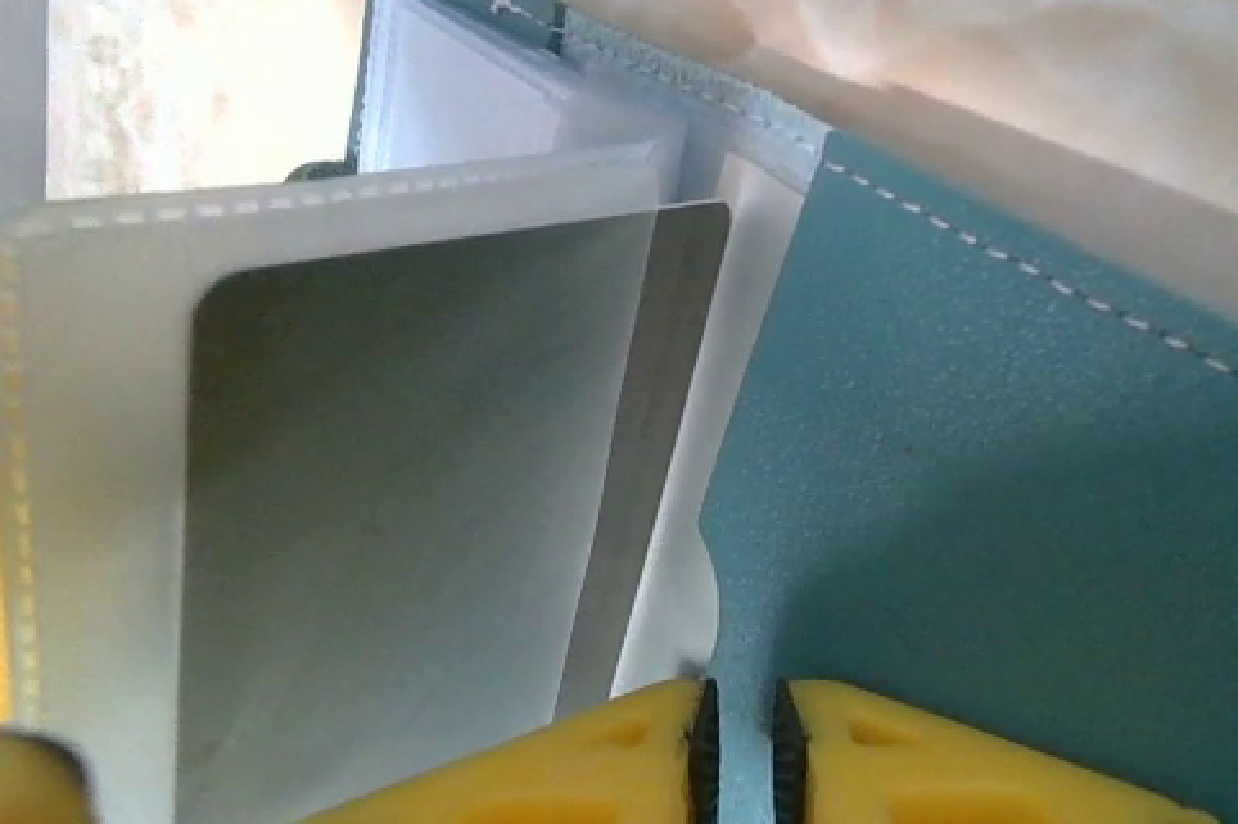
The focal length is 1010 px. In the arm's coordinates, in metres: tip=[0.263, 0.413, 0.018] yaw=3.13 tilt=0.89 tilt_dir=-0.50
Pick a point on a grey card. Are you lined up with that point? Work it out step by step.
Grey card: pixel (414, 491)
Where the gripper would land, going straight down: (788, 715)
Gap right in the image ≈ -0.014 m
Gap up in the image ≈ 0.024 m
Image right, in the arm's axes = (cos(yaw), sin(yaw)) = (cos(3.13), sin(3.13)) = (-1.000, 0.012)
Image up, in the arm's axes = (-sin(yaw), cos(yaw)) = (-0.012, -1.000)
Move = gap right × image right + gap up × image up = -0.014 × (-1.000, 0.012) + 0.024 × (-0.012, -1.000) = (0.014, -0.024) m
Goal = tip + move = (0.263, 0.413) + (0.014, -0.024) = (0.277, 0.389) m
Length of the move = √(0.014² + (-0.024)²) = 0.028 m
Lined up (within 0.02 m)? 0.028 ≥ 0.02, so no
